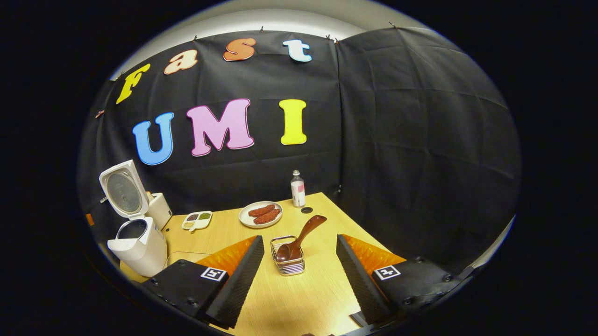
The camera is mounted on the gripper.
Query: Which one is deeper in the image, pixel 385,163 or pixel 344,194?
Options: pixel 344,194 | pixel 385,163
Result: pixel 344,194
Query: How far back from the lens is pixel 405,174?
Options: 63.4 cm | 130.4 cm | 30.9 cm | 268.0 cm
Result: 63.4 cm
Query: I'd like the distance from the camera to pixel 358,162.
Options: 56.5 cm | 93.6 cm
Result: 93.6 cm
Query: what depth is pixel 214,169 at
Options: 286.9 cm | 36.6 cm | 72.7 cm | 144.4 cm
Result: 72.7 cm
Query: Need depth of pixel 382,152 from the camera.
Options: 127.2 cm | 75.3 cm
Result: 75.3 cm
